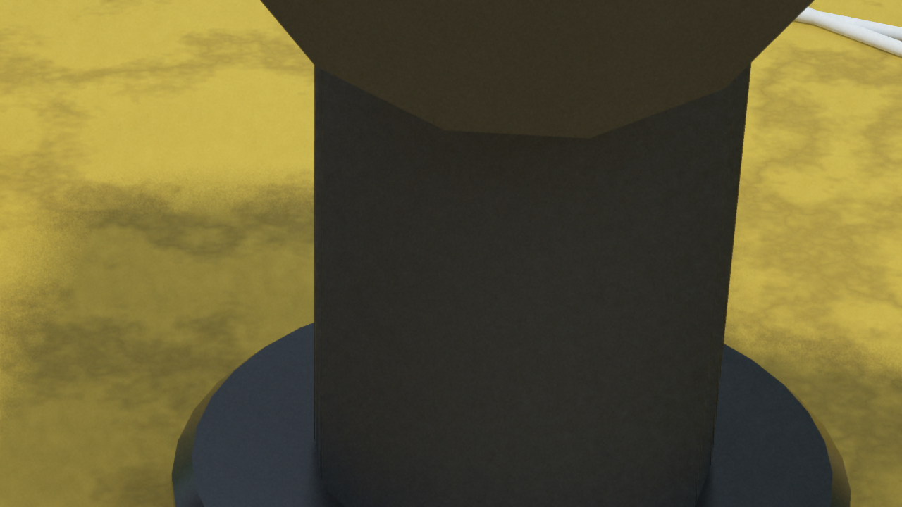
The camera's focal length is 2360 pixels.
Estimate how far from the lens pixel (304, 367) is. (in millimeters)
492
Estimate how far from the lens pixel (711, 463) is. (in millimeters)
466
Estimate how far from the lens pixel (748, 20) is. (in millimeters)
360
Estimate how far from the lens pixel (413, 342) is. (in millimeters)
418
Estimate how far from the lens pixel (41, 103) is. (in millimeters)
681
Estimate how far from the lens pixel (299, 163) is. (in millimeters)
652
